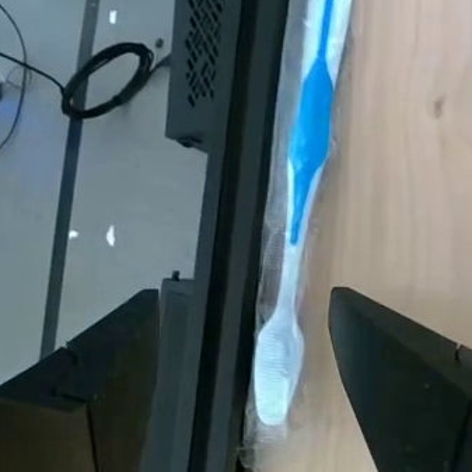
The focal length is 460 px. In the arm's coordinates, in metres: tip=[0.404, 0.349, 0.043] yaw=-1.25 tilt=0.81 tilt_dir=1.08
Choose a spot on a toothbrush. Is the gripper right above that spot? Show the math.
Toothbrush: at (315, 49)
Where the gripper would land: (282, 305)
Error right in the picture ≈ 0.014 m
Error up in the picture ≈ 0.073 m
Picture right, in the arm's axes = (cos(yaw), sin(yaw)) = (cos(-1.25), sin(-1.25)) = (0.315, -0.949)
Picture up, in the arm's axes = (-sin(yaw), cos(yaw)) = (0.949, 0.315)
Move = error right * picture right + error up * picture up = 0.014 * (0.315, -0.949) + 0.073 * (0.949, 0.315) = (0.074, 0.010) m
Goal = tip + move = (0.404, 0.349) + (0.074, 0.010) = (0.478, 0.359) m
Length of the move = sqrt(0.074^2 + 0.010^2) = 0.075 m
Lined up (within 0.02 m)? 0.075 >= 0.02, so no
